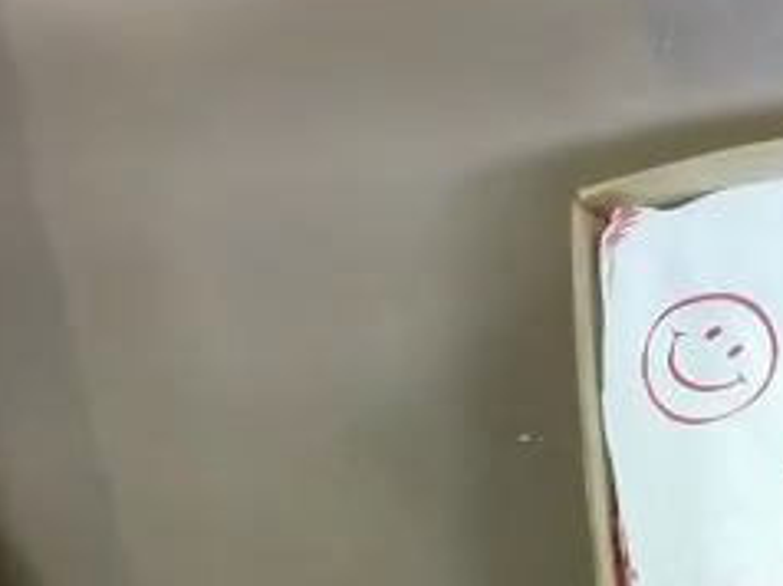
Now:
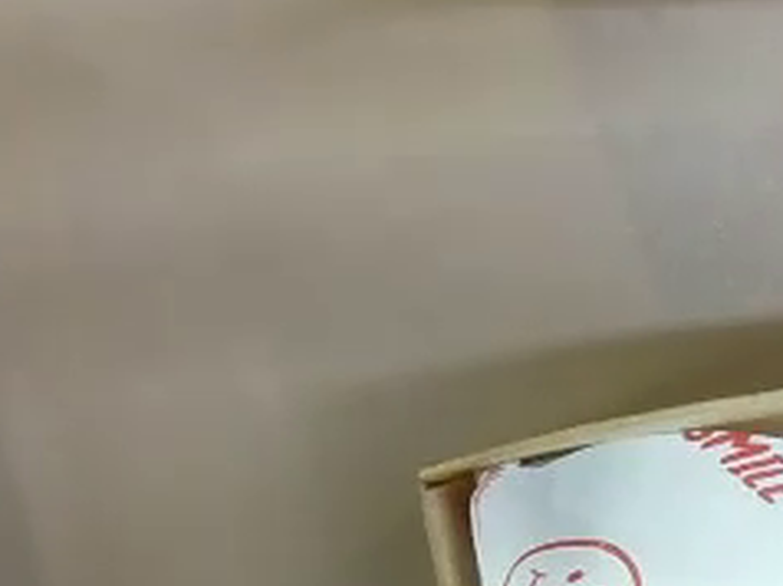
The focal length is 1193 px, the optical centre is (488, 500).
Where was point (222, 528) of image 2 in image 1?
[254, 311]
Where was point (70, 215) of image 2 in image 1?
[109, 17]
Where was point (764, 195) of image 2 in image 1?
out of view
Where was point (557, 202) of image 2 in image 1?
out of view
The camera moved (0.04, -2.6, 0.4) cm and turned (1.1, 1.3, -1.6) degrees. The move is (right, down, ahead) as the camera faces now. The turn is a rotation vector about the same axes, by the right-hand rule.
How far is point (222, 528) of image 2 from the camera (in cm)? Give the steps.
Match in image 1: (254, 311)
Lens distortion: small
Without the rotation = (254, 311) rotated by (-1.1, -1.3, 1.6) degrees = (232, 327)
Disparity in y = 327 - 528 = -201 px
Pixels from centre = 327 - 500 = -173 px
Depth = (focal length · move down - pixels from centre · move ahead) / disparity = (1193 · (-2.6) - (-173) · 0.4) / (-201) = (-3101.8 - (-69.2)) / (-201) = -3032.6 / (-201) = 15.1 cm
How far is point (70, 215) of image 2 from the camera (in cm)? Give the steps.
Match in image 1: (109, 17)
Lens distortion: too large to triangulate
Depth ≈ 13.4 cm
